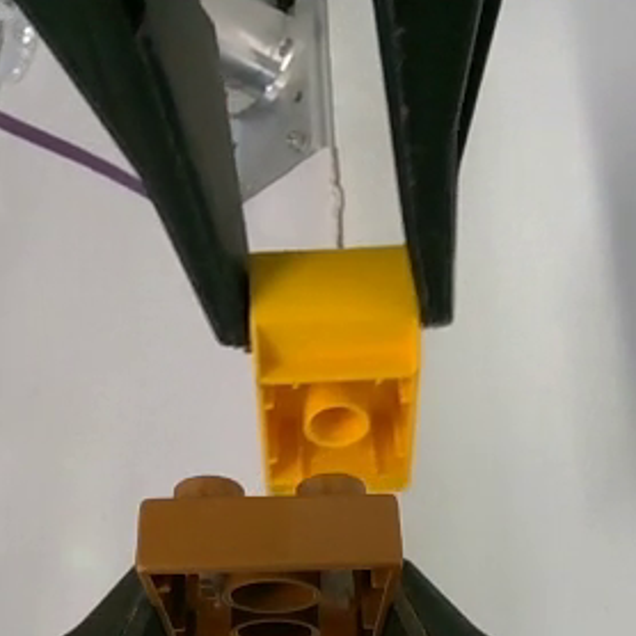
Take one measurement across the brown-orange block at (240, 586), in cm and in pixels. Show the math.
Actual size ≈ 3.1 cm
Opposite edges: (145, 586), (394, 586)
Size in the image = 394 − 145 = 249 px
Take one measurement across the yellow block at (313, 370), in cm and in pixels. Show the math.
Actual size ≈ 3.1 cm
Opposite edges: (255, 372), (420, 368)
Size in the image = √((420 − 255)² + (372 − 368)²) = 165 px
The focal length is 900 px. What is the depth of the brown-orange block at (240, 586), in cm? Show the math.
Distance = focal length × actual size / size in the image = 900 × 3.1 / 249 = 11.2 cm
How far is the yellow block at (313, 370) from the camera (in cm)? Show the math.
Distance = focal length × actual size / size in the image = 900 × 3.1 / 165 = 16.9 cm
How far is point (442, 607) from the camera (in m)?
0.119
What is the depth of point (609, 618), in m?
0.325
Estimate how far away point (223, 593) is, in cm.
11.8
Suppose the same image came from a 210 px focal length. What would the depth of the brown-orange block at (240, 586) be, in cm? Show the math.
Distance = focal length × actual size / size in the image = 210 × 3.1 / 249 = 2.6 cm
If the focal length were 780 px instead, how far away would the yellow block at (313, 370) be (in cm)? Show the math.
Distance = focal length × actual size / size in the image = 780 × 3.1 / 165 = 14.7 cm
